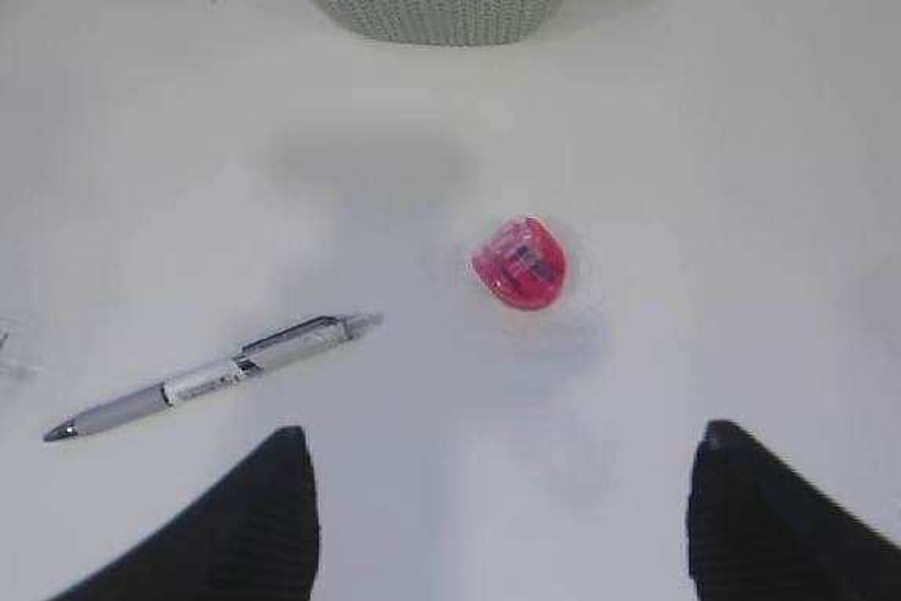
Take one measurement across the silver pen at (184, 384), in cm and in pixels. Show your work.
True size: about 15.2 cm
Edges: (46, 435), (376, 314)
Apparent size = sqrt((376 - 46)^2 + (435 - 314)^2) = 351 px
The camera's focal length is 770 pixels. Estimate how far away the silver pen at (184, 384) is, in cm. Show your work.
Depth = focal length * true size / apparent size = 770 * 15.2 / 351 = 33.3 cm
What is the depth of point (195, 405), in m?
0.352
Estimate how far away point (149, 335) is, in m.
0.361
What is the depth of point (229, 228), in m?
0.376
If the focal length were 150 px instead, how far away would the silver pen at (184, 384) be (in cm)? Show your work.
Depth = focal length * true size / apparent size = 150 * 15.2 / 351 = 6.5 cm
